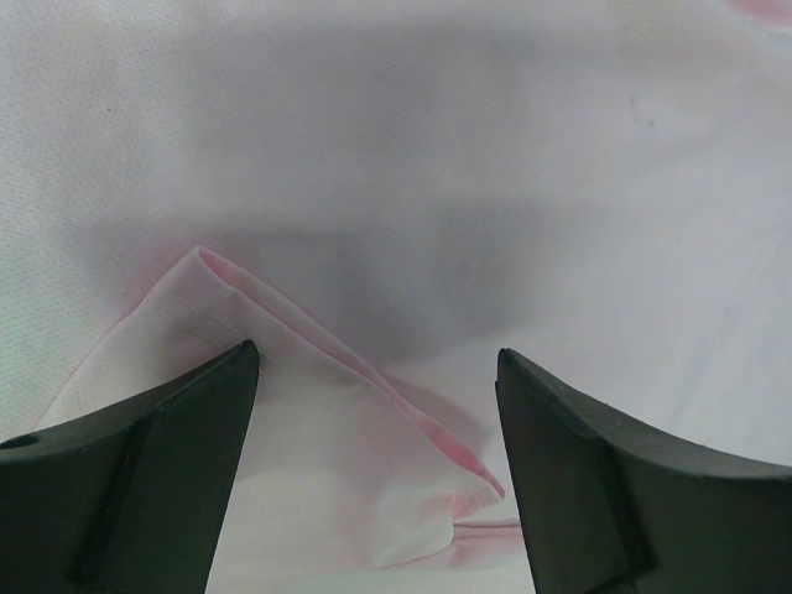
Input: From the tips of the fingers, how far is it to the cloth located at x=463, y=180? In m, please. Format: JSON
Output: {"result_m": 0.062}
